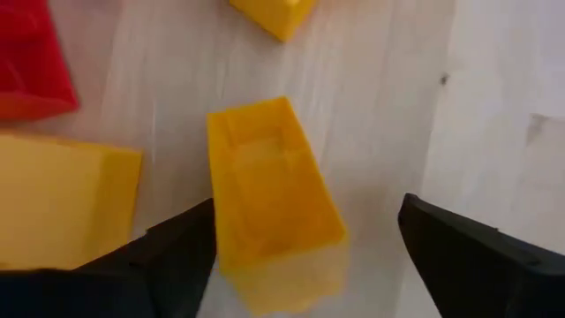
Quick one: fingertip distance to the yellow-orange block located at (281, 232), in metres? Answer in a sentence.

The straight-line distance between the gripper tips and the yellow-orange block located at (281, 232) is 0.031 m.

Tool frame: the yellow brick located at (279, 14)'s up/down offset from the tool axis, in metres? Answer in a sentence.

The gripper's vertical error to the yellow brick located at (279, 14), expressed in its own frame, is 0.069 m up.

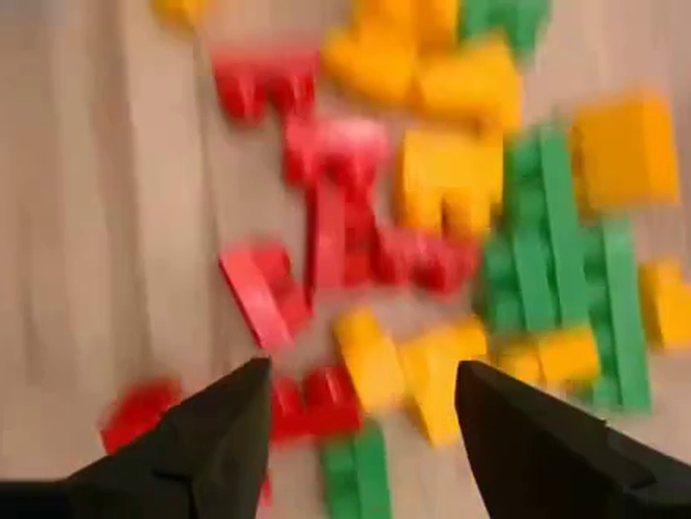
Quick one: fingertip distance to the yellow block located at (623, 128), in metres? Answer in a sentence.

The straight-line distance between the gripper tips and the yellow block located at (623, 128) is 0.286 m.

